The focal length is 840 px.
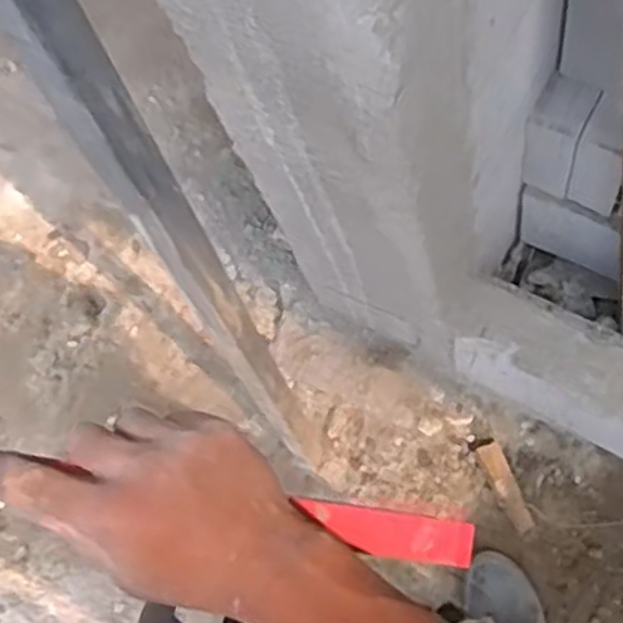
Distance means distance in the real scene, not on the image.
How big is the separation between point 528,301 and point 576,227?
11.59 inches

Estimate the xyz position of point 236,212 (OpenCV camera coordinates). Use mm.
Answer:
(-134, -190, 1611)

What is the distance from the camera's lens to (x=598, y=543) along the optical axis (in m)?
1.337

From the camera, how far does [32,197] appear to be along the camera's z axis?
1725 mm

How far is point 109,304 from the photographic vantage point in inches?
64.60

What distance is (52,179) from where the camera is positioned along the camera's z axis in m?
1.717

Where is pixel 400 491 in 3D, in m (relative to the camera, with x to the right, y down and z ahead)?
(0.153, 0.295, 1.423)

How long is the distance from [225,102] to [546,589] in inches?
37.09

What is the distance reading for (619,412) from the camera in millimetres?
1163

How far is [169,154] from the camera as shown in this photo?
1.700m

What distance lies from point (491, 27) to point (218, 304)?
371mm

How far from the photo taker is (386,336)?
1.427 meters

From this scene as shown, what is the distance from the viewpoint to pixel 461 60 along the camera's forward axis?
73.7 centimetres

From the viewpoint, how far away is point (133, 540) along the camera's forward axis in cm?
43.3

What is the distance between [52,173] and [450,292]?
90.4 cm

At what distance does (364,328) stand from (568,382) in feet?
1.282

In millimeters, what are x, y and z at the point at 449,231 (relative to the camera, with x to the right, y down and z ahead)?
(175, -102, 1042)
